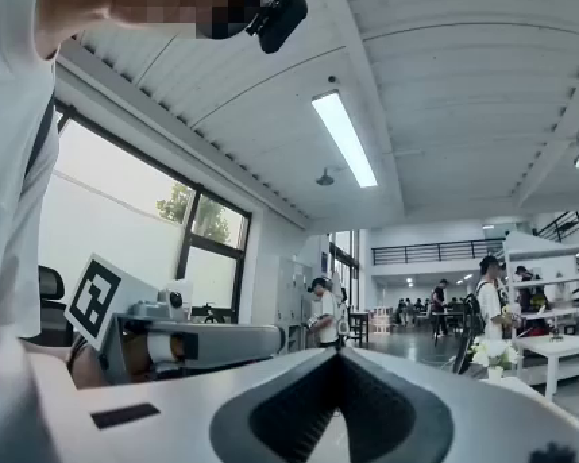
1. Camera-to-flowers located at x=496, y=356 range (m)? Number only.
0.39
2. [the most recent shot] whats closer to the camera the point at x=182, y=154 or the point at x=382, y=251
point at x=182, y=154
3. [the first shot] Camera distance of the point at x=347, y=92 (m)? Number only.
1.52
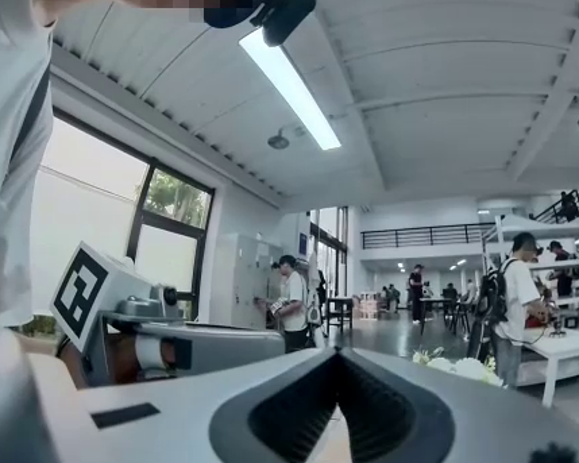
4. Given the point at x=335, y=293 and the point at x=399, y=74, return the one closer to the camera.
point at x=399, y=74
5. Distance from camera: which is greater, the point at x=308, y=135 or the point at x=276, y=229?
point at x=276, y=229
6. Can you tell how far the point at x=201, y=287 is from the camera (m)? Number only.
2.68
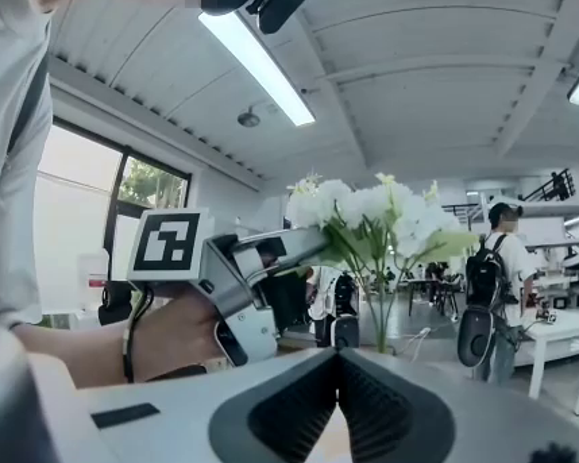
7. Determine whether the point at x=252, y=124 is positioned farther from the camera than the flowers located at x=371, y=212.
Yep
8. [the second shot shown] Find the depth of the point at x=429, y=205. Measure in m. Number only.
3.93
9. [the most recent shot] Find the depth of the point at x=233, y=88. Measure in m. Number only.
1.82
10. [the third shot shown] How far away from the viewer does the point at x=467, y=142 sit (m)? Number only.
1.95
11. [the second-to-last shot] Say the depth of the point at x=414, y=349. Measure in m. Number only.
2.40
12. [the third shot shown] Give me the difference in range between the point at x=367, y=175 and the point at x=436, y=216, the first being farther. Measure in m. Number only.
2.59
